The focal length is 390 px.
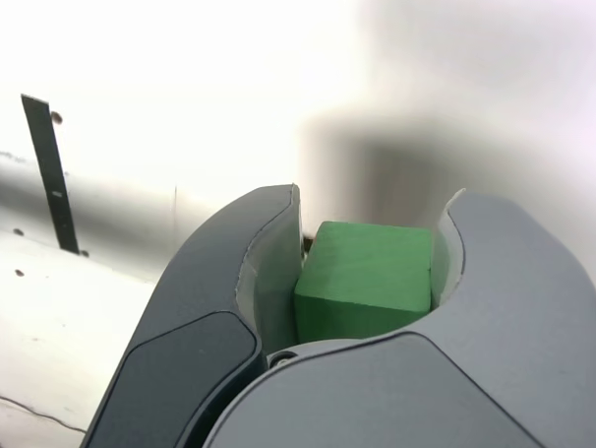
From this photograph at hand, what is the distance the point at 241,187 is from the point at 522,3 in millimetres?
185

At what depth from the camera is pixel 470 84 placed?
0.641ft

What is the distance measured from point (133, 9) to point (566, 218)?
0.907ft

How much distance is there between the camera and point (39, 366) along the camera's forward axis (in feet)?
1.736

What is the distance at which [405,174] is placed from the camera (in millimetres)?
234

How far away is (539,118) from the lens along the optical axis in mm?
199

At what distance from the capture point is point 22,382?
581mm

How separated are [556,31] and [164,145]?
0.744 feet

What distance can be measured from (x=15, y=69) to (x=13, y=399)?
62.5cm

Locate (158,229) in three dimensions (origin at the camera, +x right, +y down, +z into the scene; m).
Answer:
(-0.112, 0.005, 0.309)

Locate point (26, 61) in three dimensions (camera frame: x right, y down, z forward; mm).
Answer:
(-171, -102, 239)

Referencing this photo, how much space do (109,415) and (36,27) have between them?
25.2 centimetres

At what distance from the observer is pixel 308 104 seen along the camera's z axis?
220 millimetres

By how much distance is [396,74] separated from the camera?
20.0 cm

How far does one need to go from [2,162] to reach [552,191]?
1.277 feet

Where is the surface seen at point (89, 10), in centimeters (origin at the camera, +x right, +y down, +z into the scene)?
(-11.6, -11.9, 21.2)

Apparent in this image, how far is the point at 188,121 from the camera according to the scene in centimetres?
24.2

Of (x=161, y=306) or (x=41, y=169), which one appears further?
(x=41, y=169)

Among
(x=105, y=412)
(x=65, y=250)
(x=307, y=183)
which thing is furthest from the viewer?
(x=65, y=250)

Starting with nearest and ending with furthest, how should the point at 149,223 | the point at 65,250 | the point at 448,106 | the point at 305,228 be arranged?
the point at 448,106, the point at 305,228, the point at 149,223, the point at 65,250

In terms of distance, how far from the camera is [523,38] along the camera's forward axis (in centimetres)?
17.8

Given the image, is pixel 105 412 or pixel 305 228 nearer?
pixel 105 412

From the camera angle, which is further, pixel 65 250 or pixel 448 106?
pixel 65 250
